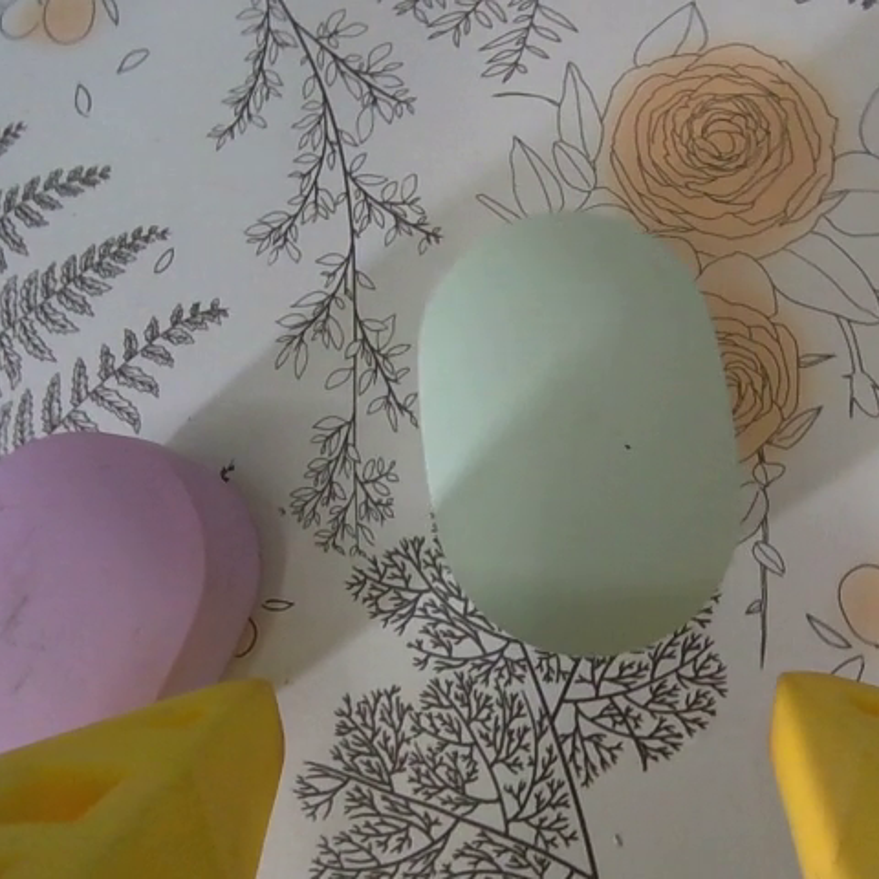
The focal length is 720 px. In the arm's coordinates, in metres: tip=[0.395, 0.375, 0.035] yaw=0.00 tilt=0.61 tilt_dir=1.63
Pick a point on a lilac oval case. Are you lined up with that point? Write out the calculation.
Lilac oval case: at (75, 594)
Where the gripper would land if lowered vertically: (531, 687)
Offset right in the picture ~ -0.059 m
Offset up in the picture ~ 0.016 m
Picture right, in the arm's axes = (cos(yaw), sin(yaw)) = (cos(0.00), sin(0.00)) = (1.000, 0.000)
Picture up, in the arm's axes = (-sin(yaw), cos(yaw)) = (0.000, 1.000)
Move = offset right * picture right + offset up * picture up = -0.059 * (1.000, 0.000) + 0.016 * (0.000, 1.000) = (-0.059, 0.016) m
New position = tip + move = (0.395, 0.375) + (-0.059, 0.016) = (0.336, 0.391) m
Length of the move = sqrt((-0.059)**2 + 0.016**2) = 0.061 m
Lined up (within 0.02 m)? 0.061 >= 0.02, so no
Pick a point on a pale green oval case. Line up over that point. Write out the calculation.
Pale green oval case: at (577, 431)
Where the gripper would land if lowered vertically: (531, 687)
Offset right in the picture ~ 0.008 m
Offset up in the picture ~ 0.035 m
Picture right, in the arm's axes = (cos(yaw), sin(yaw)) = (cos(0.00), sin(0.00)) = (1.000, 0.000)
Picture up, in the arm's axes = (-sin(yaw), cos(yaw)) = (0.000, 1.000)
Move = offset right * picture right + offset up * picture up = 0.008 * (1.000, 0.000) + 0.035 * (0.000, 1.000) = (0.008, 0.035) m
New position = tip + move = (0.395, 0.375) + (0.008, 0.035) = (0.403, 0.410) m
Length of the move = sqrt(0.008**2 + 0.035**2) = 0.036 m
Already lined up (within 0.02 m)? 0.036 >= 0.02, so no
